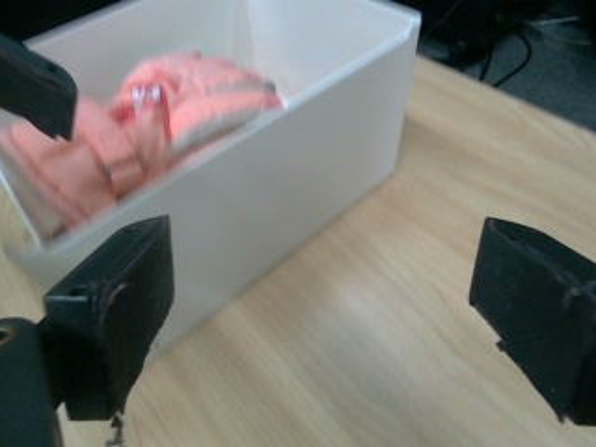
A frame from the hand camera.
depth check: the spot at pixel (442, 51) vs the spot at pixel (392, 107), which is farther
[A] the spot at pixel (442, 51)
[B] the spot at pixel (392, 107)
[A]
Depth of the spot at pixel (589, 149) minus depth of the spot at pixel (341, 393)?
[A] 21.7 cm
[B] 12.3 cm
[B]
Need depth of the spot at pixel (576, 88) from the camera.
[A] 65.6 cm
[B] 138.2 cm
[B]
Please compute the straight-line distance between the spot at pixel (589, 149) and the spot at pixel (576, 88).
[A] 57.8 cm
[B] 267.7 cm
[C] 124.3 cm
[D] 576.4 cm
[C]
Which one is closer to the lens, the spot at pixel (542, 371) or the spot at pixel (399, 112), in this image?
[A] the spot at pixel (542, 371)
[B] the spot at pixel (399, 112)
[A]
